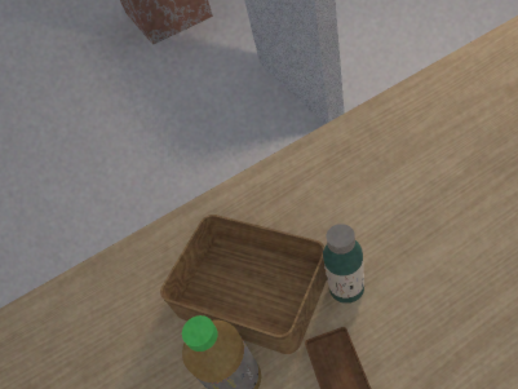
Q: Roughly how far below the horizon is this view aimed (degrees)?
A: About 49°
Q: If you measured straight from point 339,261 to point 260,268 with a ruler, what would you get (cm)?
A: About 15 cm
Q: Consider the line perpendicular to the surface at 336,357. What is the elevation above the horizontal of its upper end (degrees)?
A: About 90°
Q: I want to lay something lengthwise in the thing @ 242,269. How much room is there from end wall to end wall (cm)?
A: About 17 cm
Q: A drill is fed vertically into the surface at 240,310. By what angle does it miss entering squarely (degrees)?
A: About 0°
